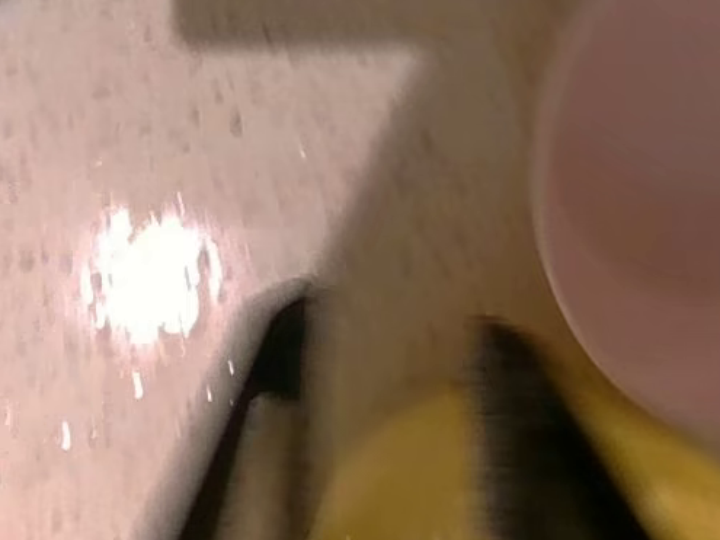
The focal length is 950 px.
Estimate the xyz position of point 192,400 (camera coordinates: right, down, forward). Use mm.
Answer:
(-47, 36, 258)

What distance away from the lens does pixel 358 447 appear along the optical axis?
0.255 metres

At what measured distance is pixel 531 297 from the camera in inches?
9.84

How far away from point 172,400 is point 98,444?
2.6 centimetres

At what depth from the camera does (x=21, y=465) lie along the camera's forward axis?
26.0 cm

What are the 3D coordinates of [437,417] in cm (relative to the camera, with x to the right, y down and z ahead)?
(2.0, 3.9, 24.9)

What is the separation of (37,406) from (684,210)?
176mm

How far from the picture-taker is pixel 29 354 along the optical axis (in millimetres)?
249

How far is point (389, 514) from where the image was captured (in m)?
0.250

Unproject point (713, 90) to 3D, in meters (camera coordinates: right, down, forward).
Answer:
(0.082, -0.041, 0.230)

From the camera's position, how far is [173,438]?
26.0 cm

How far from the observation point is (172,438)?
26.0cm

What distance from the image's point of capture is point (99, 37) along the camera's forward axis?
0.222 meters

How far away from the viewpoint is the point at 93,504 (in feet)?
0.870
